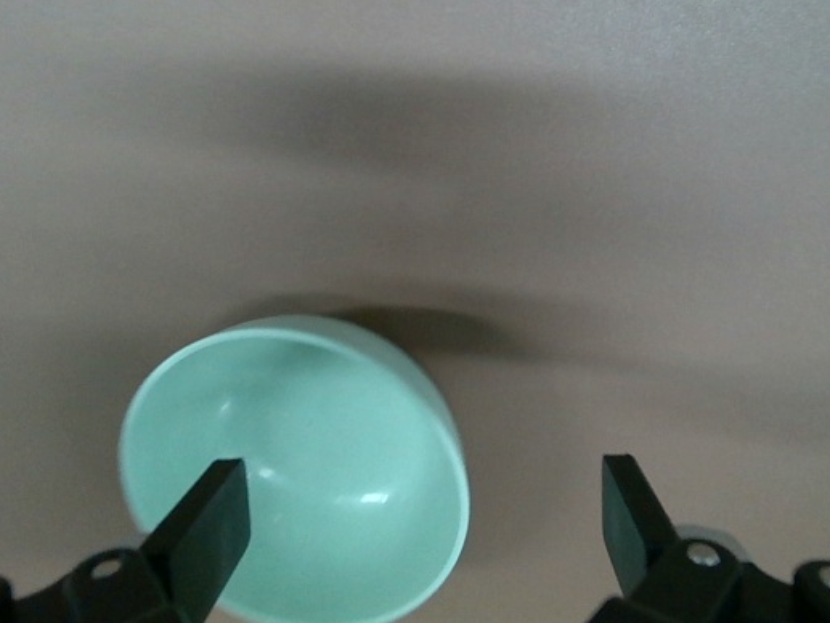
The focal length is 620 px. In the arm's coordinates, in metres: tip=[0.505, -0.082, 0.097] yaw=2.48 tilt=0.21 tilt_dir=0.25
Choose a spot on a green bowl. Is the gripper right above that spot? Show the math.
Green bowl: at (341, 429)
Spot straight below the gripper: (471, 312)
Gap right in the picture ~ -0.058 m
Gap up in the picture ~ -0.054 m
Picture right, in the arm's axes = (cos(yaw), sin(yaw)) = (cos(2.48), sin(2.48)) = (-0.789, 0.614)
Picture up, in the arm's axes = (-sin(yaw), cos(yaw)) = (-0.614, -0.789)
Move = gap right * picture right + gap up * picture up = -0.058 * (-0.789, 0.614) + (-0.054) * (-0.614, -0.789) = (0.079, 0.007) m
Target = tip + move = (0.505, -0.082) + (0.079, 0.007) = (0.584, -0.075) m
Length of the move = sqrt(0.079**2 + 0.007**2) = 0.079 m
Lined up (within 0.02 m)? 0.079 >= 0.02, so no
